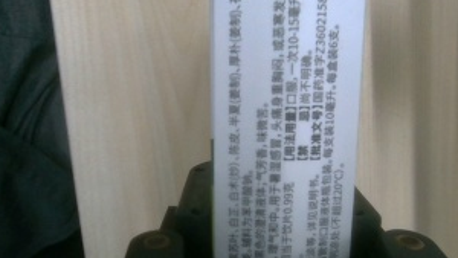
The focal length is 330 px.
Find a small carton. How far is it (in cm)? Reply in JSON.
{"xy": [283, 135], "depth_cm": 6.5}
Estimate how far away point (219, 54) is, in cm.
6.1
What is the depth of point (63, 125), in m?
0.269
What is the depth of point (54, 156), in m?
0.268
